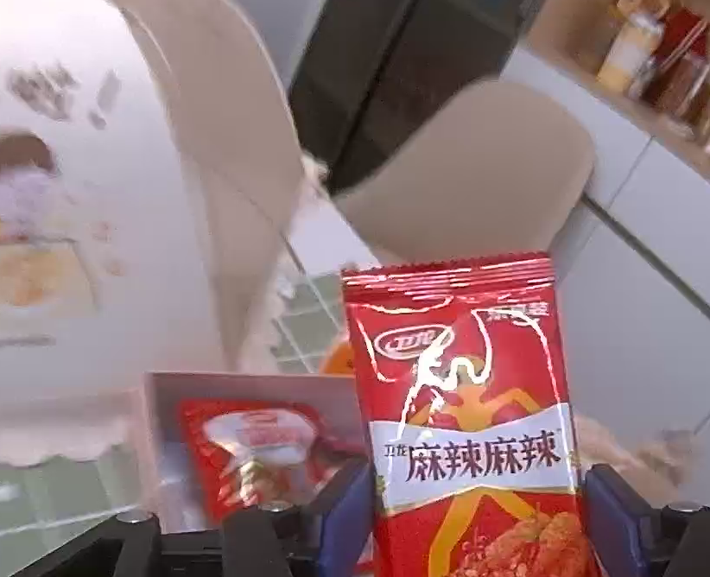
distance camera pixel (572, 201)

118.2 centimeters

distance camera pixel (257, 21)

197.4 centimeters

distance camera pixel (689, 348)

106.4 centimeters

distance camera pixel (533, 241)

122.4 centimeters

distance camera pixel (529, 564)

12.6 centimeters

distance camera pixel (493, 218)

127.7 centimeters

